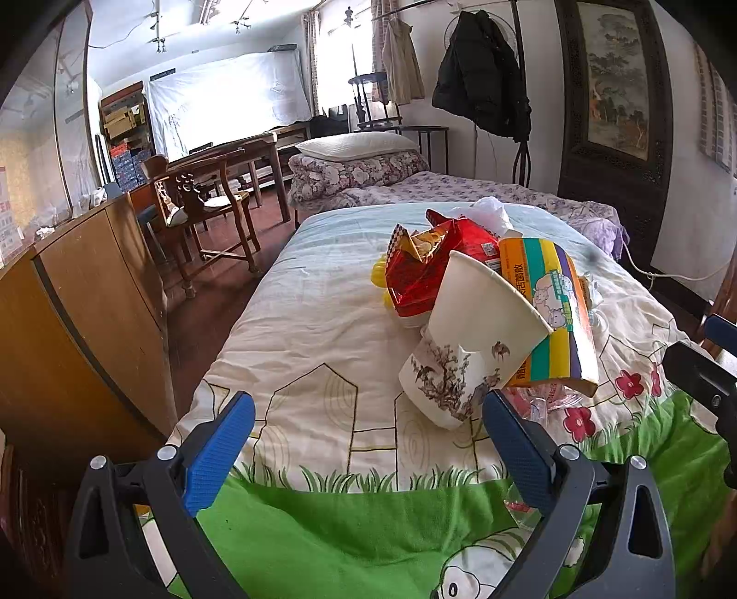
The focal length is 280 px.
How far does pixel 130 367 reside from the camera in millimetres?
527

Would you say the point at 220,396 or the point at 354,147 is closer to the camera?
the point at 220,396

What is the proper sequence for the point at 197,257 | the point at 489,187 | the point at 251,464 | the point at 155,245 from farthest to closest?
1. the point at 155,245
2. the point at 197,257
3. the point at 489,187
4. the point at 251,464

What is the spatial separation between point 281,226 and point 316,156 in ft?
2.560

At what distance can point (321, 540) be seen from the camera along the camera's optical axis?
10.8 cm

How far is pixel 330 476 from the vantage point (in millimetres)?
136

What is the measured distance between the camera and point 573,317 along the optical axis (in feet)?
0.437

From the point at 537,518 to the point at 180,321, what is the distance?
146.9 cm

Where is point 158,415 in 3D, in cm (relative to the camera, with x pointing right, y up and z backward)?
(-57.4, -27.9, -58.0)

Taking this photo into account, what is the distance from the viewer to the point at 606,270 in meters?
0.266

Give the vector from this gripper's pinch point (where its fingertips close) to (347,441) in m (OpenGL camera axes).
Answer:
(-0.012, -0.039, -0.022)

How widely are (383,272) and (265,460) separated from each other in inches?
6.22

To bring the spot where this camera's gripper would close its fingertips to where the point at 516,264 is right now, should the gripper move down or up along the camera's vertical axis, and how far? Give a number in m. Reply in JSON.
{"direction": "up", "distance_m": 0.067}

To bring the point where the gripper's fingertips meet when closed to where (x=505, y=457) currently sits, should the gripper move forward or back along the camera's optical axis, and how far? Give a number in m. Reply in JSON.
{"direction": "back", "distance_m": 0.048}

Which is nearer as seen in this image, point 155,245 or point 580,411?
point 580,411

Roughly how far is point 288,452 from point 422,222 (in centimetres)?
36.3

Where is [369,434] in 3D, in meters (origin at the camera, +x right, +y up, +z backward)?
(0.000, -0.071, -0.155)

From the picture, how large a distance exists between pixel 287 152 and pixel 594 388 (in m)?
3.607

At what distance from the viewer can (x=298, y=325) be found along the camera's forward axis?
0.243 m

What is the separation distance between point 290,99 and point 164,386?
137.04 inches

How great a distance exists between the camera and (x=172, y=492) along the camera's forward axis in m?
0.047

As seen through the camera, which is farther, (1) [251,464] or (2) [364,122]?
(2) [364,122]

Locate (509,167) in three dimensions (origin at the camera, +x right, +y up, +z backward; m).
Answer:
(0.822, 0.855, -1.363)

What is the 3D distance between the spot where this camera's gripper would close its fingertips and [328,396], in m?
0.059

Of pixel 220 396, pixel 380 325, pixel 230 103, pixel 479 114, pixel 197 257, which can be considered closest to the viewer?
pixel 220 396

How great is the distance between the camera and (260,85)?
2.383 metres

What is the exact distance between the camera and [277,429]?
15.9 centimetres
